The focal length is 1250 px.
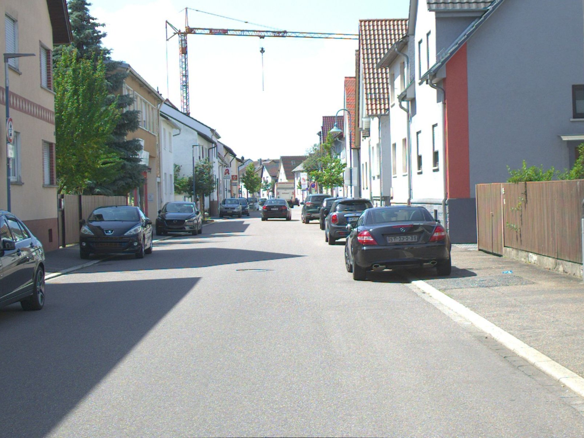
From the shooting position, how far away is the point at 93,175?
4520 cm

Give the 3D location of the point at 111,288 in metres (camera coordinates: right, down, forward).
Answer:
(-3.11, 1.20, 21.52)

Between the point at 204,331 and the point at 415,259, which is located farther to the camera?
the point at 415,259

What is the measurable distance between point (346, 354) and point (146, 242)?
2119cm

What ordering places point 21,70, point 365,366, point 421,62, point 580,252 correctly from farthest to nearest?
point 421,62 > point 21,70 > point 580,252 > point 365,366

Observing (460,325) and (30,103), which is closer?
(460,325)

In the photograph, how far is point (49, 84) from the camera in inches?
1385

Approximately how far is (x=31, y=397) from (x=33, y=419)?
3.84 feet

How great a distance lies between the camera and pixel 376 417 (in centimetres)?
874

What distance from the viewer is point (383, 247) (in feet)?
72.2

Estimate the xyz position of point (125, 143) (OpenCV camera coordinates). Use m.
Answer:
(-6.83, -3.07, 51.40)

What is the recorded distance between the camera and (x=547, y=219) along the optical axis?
23.8 m

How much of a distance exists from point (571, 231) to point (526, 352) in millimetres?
10202

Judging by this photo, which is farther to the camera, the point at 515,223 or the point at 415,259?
the point at 515,223

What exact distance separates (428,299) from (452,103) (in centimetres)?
1826

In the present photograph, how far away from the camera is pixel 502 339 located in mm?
13306

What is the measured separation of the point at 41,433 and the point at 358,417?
2186mm

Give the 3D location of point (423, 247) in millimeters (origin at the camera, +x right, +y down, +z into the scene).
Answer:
(2317, 497, 21954)

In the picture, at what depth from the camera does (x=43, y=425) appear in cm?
851

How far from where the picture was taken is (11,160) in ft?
95.5

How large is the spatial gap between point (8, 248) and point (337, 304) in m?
4.76

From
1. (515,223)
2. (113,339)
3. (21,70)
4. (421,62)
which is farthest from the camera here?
(421,62)

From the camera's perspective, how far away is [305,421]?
8585mm
